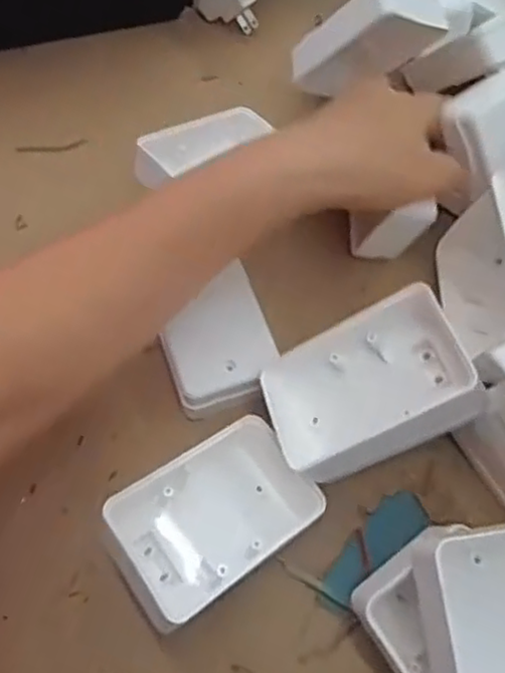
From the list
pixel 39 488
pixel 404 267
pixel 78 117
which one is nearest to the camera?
pixel 39 488

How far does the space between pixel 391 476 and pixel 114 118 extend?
283 mm

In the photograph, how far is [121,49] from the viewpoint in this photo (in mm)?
473

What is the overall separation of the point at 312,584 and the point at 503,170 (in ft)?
0.72

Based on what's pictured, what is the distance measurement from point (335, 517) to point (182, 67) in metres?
0.32

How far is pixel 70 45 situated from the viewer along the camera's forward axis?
47.7cm

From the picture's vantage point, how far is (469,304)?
38.1 centimetres

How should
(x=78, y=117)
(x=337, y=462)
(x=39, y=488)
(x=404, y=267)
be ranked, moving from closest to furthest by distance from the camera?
(x=337, y=462) → (x=39, y=488) → (x=404, y=267) → (x=78, y=117)

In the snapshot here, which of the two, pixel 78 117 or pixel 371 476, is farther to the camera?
pixel 78 117

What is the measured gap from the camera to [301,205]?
0.31 meters

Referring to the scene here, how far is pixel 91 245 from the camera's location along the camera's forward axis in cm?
27.3

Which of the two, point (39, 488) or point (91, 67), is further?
point (91, 67)

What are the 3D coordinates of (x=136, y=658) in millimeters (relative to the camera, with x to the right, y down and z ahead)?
(-51, 137, 313)

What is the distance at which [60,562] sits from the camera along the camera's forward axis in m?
0.33

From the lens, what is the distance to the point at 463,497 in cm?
34.5

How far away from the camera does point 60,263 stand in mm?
268

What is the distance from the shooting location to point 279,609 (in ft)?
1.06

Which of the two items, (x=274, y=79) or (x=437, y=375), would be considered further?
(x=274, y=79)

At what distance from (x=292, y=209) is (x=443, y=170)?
8.7cm

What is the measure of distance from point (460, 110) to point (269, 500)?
0.22 meters

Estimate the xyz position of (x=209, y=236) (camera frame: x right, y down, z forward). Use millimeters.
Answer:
(-19, -44, 297)

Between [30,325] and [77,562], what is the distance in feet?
0.41

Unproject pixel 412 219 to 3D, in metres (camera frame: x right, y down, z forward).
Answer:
(0.085, -0.063, 0.364)
